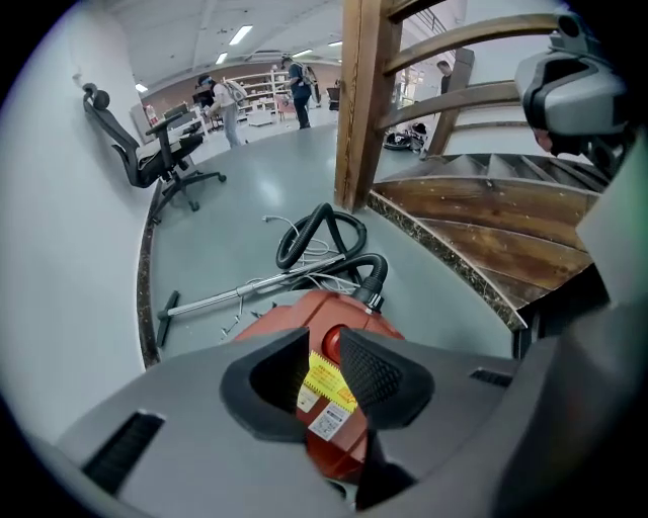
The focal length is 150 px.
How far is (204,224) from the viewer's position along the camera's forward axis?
0.808 metres

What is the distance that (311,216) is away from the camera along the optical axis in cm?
44.1

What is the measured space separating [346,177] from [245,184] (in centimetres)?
82.3

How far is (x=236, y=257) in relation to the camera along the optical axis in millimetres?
675

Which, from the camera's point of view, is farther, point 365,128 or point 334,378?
point 365,128

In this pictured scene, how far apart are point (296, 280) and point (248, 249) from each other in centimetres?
31.0

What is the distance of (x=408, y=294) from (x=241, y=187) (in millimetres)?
1286

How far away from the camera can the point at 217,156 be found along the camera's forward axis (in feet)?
5.064

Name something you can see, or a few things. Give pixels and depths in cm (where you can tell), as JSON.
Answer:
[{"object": "black office chair", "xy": [134, 166]}, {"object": "yellow warning label", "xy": [326, 381], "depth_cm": 10.5}]

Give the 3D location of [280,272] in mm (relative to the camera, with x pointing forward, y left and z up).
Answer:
(635, 184, -71)

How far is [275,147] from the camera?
5.078 ft

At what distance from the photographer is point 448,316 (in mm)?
515

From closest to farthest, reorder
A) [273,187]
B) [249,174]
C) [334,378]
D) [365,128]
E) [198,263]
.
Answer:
[334,378] < [365,128] < [198,263] < [273,187] < [249,174]

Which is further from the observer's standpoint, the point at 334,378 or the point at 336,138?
the point at 336,138

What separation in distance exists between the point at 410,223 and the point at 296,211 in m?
0.632

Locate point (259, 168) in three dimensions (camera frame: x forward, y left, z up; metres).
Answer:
(1.209, 0.582, 0.796)

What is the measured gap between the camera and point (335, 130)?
6.813 ft

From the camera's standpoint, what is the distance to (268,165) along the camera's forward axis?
1237 mm
